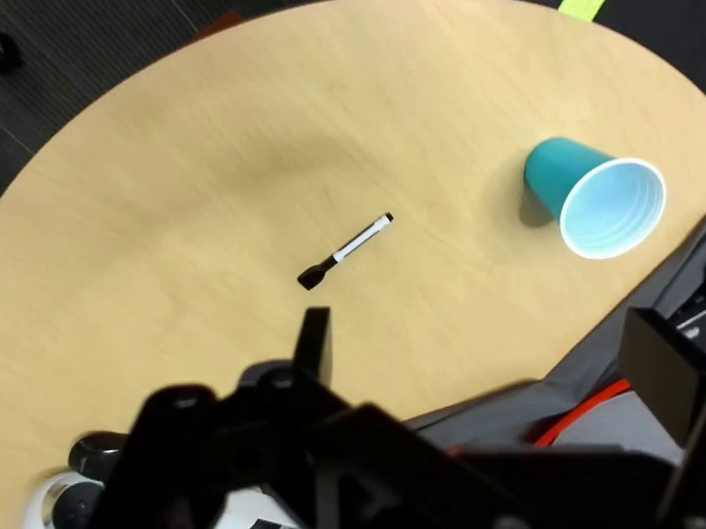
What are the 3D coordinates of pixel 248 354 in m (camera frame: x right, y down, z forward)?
(-0.123, 0.106, 0.639)

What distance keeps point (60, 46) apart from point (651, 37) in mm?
1000

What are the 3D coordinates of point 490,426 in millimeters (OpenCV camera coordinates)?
(187, 220, 724)

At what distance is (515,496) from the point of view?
79mm

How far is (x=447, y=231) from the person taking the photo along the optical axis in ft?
1.958

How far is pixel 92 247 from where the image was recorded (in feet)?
1.745

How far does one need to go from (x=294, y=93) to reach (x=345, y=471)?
440 millimetres

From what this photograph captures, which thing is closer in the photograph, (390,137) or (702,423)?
(702,423)

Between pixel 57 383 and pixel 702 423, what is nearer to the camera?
pixel 702 423

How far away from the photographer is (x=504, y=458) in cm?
9.4

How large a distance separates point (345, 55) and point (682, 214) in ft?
1.471

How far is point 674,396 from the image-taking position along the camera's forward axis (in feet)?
0.422

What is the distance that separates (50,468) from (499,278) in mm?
597

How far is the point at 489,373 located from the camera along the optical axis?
720mm

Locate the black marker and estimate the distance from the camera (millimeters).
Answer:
(359, 240), 569 millimeters

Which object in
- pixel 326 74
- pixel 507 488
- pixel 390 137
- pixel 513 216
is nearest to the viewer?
pixel 507 488

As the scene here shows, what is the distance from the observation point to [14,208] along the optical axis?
496 millimetres

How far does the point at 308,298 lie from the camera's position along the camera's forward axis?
2.009 ft
